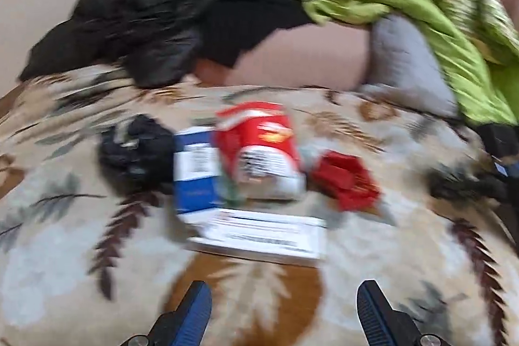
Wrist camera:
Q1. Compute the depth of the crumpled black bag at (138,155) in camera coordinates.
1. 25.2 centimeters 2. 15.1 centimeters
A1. 1

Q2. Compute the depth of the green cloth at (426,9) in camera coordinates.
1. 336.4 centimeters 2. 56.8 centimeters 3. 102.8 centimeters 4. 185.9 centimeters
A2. 2

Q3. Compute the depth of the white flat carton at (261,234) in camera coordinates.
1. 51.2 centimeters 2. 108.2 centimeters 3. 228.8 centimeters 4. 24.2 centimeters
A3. 4

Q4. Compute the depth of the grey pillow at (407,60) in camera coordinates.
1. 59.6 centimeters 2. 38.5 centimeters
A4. 1

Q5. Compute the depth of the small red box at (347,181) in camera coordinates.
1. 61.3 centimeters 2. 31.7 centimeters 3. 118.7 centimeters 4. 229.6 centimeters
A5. 2

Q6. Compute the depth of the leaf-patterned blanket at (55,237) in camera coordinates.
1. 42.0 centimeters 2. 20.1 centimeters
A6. 2

